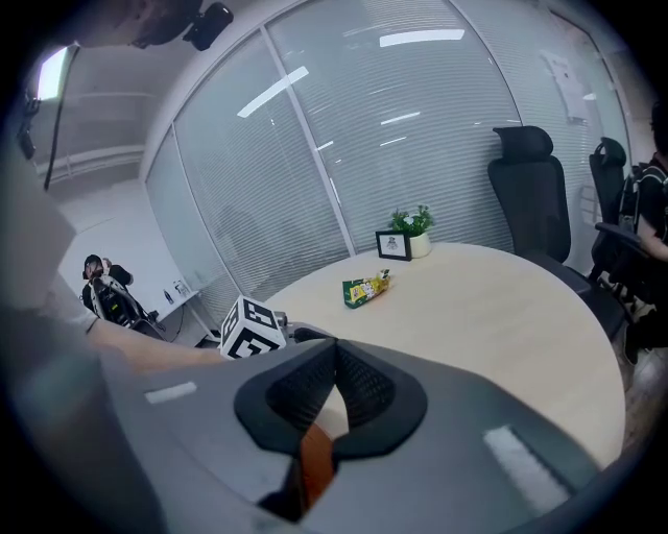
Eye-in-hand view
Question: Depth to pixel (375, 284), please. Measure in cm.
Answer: 43.9cm

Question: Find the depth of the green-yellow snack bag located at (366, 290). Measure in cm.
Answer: 43.8cm

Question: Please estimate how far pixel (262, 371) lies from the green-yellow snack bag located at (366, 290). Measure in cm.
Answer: 40.1cm

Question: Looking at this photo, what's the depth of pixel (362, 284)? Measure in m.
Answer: 0.478m

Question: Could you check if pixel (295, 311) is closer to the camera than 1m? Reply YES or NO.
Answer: YES

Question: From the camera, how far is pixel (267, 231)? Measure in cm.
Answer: 93.9cm

